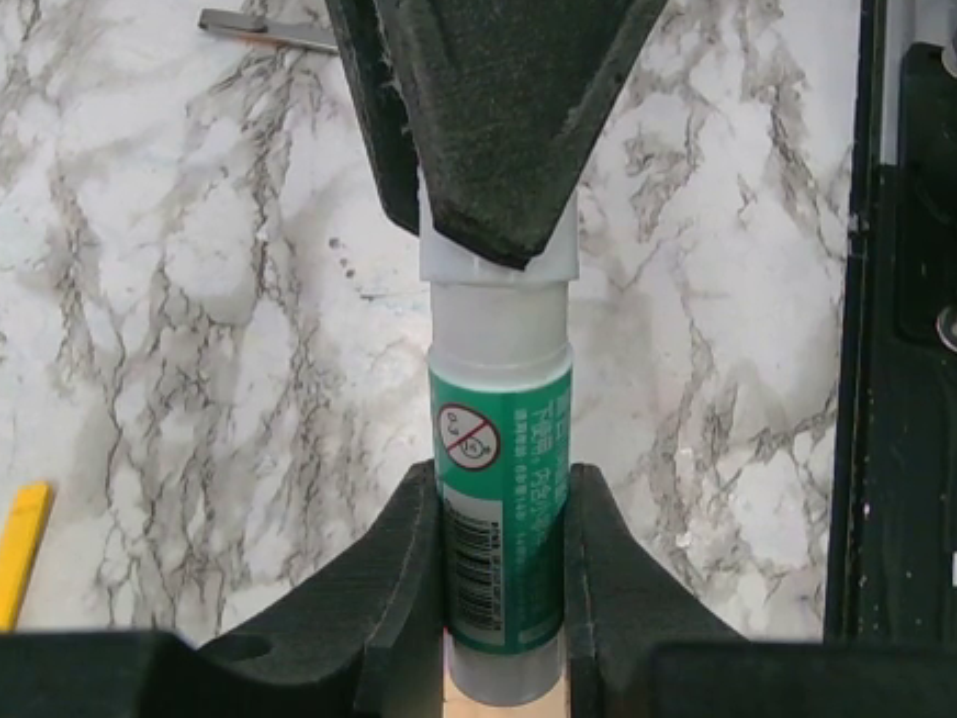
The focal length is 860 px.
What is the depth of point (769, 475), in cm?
43.3
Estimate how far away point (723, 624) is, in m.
0.080
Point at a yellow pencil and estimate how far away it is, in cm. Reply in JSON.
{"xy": [9, 574], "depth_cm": 37.2}
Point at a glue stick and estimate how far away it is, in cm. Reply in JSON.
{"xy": [503, 356], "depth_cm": 10.7}
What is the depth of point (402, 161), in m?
0.109
